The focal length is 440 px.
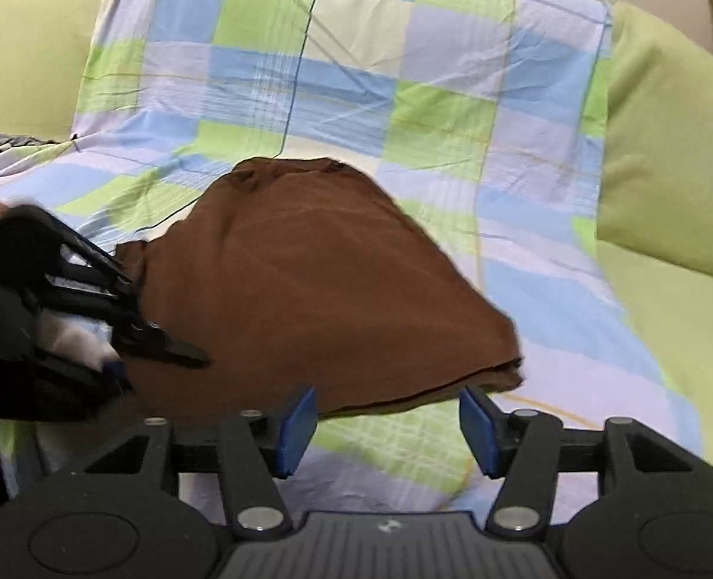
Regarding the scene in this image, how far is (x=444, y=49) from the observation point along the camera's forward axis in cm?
63.2

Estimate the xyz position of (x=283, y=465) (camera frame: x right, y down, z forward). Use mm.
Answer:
(-17, 39, 91)

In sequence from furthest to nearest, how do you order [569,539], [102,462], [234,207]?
1. [234,207]
2. [102,462]
3. [569,539]

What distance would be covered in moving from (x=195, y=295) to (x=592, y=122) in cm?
65.5

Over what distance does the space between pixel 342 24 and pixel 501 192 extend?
395mm

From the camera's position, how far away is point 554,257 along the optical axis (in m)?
0.487

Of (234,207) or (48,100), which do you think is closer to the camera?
(234,207)

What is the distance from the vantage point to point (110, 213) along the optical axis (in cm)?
42.3

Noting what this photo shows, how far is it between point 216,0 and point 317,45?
22.8 cm

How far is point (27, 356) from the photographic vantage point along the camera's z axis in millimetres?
176

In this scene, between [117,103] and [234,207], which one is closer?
[234,207]

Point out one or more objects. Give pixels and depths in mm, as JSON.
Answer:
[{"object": "sofa", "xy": [686, 146], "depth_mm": 586}, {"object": "sheet", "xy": [353, 64], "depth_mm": 669}, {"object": "brown garment", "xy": [312, 286], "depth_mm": 312}]

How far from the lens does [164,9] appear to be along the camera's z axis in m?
0.663

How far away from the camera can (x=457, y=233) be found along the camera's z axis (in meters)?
0.492

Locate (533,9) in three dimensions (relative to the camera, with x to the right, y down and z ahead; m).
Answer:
(0.286, -0.477, 0.581)

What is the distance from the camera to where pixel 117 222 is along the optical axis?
0.409 metres

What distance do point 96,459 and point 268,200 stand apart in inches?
15.66

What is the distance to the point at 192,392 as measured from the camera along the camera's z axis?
23.2 centimetres
